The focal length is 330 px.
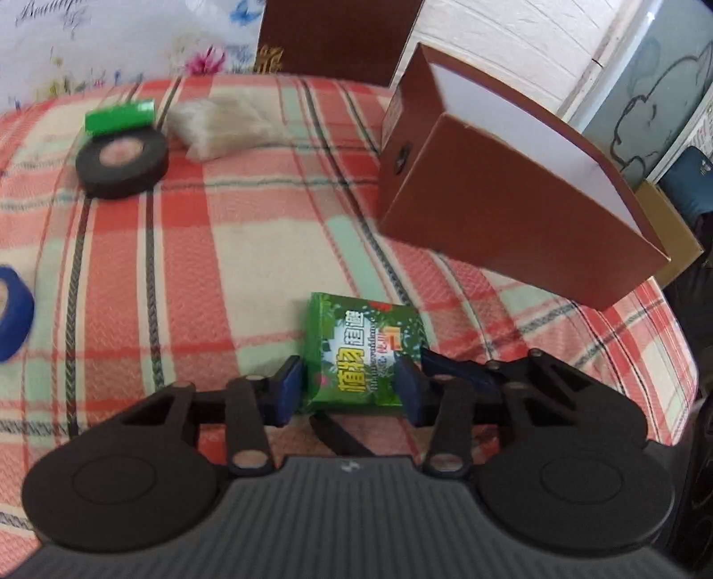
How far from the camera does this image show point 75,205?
16.5cm

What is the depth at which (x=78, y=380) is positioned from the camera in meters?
0.116

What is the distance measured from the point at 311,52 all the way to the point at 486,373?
407mm

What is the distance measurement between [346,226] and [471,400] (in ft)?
0.534

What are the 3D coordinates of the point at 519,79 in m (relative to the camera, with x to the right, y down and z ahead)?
(0.333, -0.402, 0.484)

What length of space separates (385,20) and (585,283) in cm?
39.1

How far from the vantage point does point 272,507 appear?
0.159 ft

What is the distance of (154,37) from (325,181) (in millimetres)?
285

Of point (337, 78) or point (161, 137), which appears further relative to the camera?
point (337, 78)

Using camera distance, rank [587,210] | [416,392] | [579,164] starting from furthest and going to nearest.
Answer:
[579,164], [587,210], [416,392]

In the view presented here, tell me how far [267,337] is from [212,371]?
33 millimetres

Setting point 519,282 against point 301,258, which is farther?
point 519,282

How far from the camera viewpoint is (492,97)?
28.0cm

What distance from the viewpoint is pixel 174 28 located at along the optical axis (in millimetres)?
250

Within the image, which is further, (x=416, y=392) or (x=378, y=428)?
(x=378, y=428)

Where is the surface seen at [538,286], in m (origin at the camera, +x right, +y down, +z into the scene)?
(0.167, -0.002, 0.257)

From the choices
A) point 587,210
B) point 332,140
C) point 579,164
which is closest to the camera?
point 587,210

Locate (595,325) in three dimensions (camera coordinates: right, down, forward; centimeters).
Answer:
(24.2, 3.6, 25.6)

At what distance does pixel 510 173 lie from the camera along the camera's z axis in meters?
0.168

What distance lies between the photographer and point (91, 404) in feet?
0.370

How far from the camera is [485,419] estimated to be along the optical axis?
86mm

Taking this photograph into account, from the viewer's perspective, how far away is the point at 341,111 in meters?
0.318

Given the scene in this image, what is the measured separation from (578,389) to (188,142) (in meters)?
0.294
